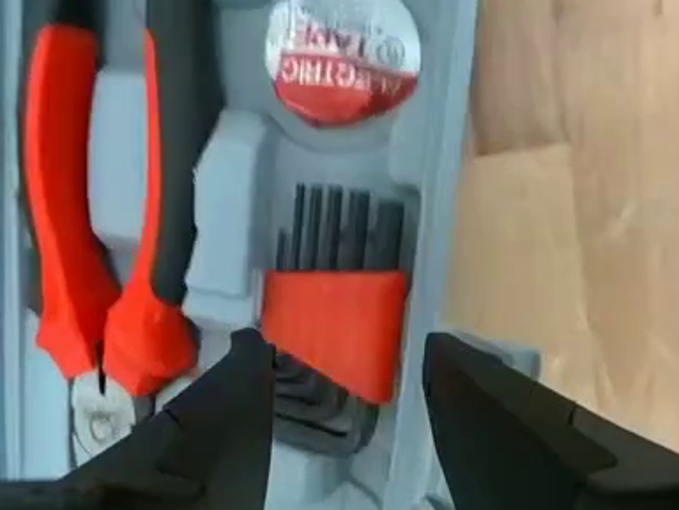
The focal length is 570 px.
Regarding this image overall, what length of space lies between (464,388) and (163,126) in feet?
0.28

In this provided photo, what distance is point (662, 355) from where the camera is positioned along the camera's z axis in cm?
12.8

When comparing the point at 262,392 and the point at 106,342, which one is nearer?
the point at 262,392

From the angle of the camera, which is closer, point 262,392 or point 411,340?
point 262,392

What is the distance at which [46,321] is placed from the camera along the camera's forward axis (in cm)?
14.1

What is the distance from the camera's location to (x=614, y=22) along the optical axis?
0.404 ft

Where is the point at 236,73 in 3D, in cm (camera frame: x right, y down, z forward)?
(-2.4, -4.2, 13.3)

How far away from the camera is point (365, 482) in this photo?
0.13 m

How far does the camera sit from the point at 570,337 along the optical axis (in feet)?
0.44

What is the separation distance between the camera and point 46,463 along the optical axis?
0.15m

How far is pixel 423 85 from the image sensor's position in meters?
0.12

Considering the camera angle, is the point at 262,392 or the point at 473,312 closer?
the point at 262,392

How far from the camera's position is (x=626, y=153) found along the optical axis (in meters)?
0.12

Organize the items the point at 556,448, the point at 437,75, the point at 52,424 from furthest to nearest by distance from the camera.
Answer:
the point at 52,424 → the point at 437,75 → the point at 556,448

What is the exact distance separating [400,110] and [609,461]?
8.0 cm

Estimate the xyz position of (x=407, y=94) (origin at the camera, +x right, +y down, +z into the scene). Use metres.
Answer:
(0.014, -0.033, 0.121)

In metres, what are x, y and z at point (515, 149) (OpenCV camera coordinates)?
(0.039, -0.023, 0.132)

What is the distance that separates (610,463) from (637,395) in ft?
0.25

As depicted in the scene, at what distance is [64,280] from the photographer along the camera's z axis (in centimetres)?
13.7

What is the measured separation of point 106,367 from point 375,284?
0.233ft

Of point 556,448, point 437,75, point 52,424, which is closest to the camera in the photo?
point 556,448

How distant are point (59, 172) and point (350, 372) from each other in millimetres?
86

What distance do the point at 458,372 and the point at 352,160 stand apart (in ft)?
0.18
